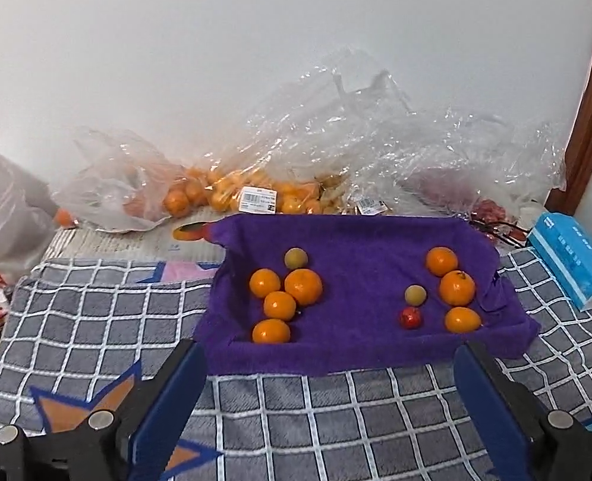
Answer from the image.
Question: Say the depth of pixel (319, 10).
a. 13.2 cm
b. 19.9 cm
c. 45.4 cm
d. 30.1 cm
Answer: c

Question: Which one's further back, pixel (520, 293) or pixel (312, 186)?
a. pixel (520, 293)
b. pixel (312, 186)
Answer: b

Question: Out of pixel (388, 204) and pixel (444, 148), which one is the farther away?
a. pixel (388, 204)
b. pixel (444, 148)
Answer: a

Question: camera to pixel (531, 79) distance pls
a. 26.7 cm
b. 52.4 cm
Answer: b

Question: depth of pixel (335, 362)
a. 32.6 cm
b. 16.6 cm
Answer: a

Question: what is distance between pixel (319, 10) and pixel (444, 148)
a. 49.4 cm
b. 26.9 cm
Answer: b

